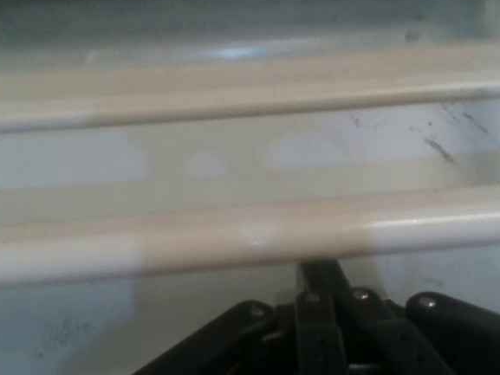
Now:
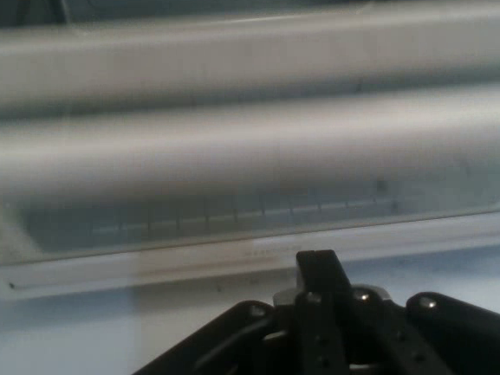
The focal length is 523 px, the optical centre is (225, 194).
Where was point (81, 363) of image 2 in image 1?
[17, 60]
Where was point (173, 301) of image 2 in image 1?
[125, 8]
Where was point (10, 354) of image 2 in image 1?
out of view
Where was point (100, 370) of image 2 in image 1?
[39, 67]
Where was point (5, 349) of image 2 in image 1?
out of view
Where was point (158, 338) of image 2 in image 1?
[106, 42]
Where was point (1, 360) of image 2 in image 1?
out of view
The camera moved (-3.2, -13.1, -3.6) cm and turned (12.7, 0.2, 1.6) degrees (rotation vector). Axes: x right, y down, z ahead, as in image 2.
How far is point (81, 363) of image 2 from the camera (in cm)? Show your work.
Same point in image 1: (17, 60)
Lens distortion: small
Corrected for the turn = (17, 60) rotated by (-12.7, -0.2, -1.6) degrees = (19, 184)
Disparity in y = 184 - 363 = -179 px
Pixels from centre = 184 - 194 = -10 px
Depth = (focal length × move down - pixels from centre × move ahead) / disparity = (523 × (-13.1) - (-10) × (-3.6)) / (-179) = (-6851.3 - 36) / (-179) = -6887.3 / (-179) = 38.5 cm
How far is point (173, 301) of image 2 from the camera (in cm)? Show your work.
Same point in image 1: (125, 8)
Lens distortion: small
Corrected for the turn = (125, 8) rotated by (-12.7, -0.2, -1.6) degrees = (125, 134)
Disparity in y = 134 - 301 = -167 px
Pixels from centre = 134 - 194 = -60 px
Depth = (focal length × move down - pixels from centre × move ahead) / disparity = (523 × (-13.1) - (-60) × (-3.6)) / (-167) = (-6851.3 - 216) / (-167) = -7067.3 / (-167) = 42.3 cm
